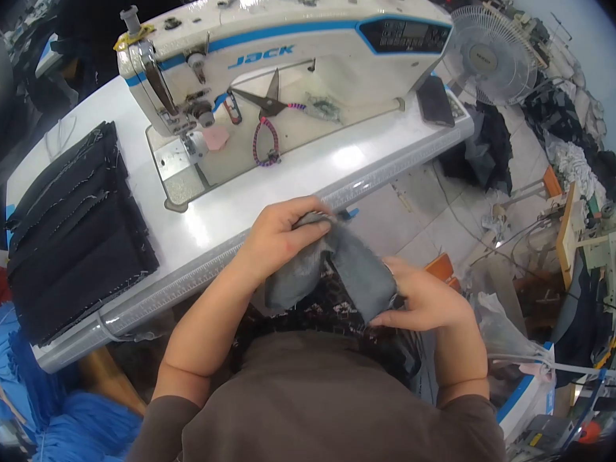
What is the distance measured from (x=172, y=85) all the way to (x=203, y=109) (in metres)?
0.055

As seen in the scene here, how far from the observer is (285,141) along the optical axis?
0.373 meters

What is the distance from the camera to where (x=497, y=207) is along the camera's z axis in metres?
1.225

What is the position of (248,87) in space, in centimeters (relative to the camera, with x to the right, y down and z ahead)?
(-10.8, -26.4, 38.0)

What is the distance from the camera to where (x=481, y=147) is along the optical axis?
2.890 feet

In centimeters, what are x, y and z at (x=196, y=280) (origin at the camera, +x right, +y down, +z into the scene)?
(-16.0, 7.1, 31.9)

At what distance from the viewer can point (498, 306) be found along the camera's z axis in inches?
25.23

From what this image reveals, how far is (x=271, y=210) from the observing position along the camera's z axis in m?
0.251

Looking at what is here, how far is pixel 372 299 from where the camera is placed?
25.6 centimetres

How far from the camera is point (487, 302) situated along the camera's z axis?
26.84 inches

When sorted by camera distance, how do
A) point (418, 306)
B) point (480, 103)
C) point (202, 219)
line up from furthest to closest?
point (480, 103)
point (202, 219)
point (418, 306)

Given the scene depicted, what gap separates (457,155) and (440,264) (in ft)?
3.313

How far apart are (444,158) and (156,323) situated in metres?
1.553

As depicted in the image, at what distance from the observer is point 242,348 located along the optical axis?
359mm

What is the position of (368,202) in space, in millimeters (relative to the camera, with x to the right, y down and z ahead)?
(306, -145, 1192)

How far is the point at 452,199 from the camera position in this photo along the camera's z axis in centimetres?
118.8

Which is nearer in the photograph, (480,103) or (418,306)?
(418,306)

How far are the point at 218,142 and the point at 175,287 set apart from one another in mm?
231

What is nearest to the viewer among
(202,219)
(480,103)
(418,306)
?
(418,306)

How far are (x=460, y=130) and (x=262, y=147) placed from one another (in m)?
0.461

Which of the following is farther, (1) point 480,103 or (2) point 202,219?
(1) point 480,103

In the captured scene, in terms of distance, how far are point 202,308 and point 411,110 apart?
0.525 meters
